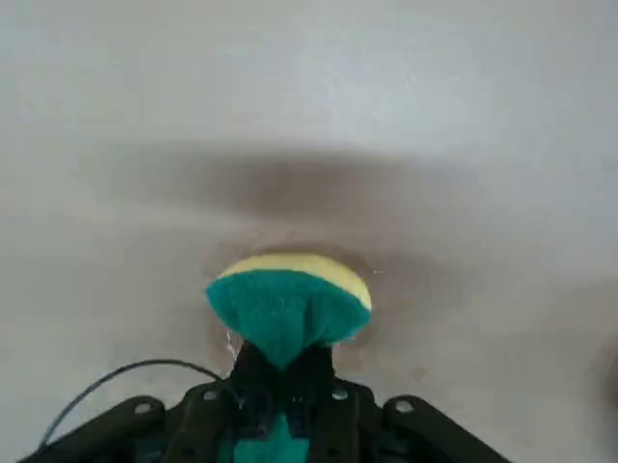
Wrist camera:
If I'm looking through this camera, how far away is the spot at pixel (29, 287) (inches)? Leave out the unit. 8.8
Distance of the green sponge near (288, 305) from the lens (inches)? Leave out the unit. 5.2
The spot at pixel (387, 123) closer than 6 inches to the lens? Nope.
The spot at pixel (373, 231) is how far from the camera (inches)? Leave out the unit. 7.8
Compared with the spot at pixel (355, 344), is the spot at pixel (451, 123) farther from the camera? Nope.
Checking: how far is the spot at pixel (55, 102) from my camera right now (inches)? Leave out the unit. 7.6
